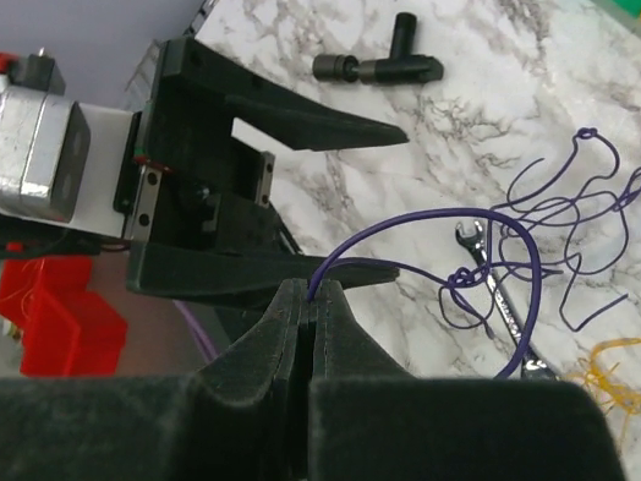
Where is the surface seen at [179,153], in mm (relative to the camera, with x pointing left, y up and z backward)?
(67, 41, -228)

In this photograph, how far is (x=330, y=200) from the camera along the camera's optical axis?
1.589 ft

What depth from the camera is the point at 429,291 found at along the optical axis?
0.418 metres

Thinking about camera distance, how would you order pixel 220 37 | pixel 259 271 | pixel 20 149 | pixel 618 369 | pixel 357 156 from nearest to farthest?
pixel 20 149 → pixel 259 271 → pixel 618 369 → pixel 357 156 → pixel 220 37

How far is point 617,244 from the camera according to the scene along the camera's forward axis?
1.092ft

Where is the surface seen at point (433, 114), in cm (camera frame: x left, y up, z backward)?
(-10.0, 11.2, -41.9)

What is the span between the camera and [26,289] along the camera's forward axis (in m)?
0.754

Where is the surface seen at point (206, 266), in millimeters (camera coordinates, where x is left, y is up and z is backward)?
(51, -11, -218)

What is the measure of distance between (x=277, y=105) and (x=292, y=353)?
17.8 centimetres

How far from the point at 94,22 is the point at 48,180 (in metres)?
0.542

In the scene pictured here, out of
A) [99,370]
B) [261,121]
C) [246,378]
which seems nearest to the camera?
[246,378]

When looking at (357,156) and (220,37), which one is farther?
(220,37)

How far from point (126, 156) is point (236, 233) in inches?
2.72

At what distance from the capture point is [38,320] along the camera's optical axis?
2.256 feet

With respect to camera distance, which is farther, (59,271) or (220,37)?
(59,271)

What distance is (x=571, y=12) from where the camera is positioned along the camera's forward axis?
35.1cm

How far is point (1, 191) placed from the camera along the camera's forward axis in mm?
169

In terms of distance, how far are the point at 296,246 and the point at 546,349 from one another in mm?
258

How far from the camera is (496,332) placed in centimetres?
38.3

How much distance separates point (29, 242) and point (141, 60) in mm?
517

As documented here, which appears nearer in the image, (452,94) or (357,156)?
(452,94)

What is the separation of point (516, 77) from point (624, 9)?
8.6 cm

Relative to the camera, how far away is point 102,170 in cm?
21.2
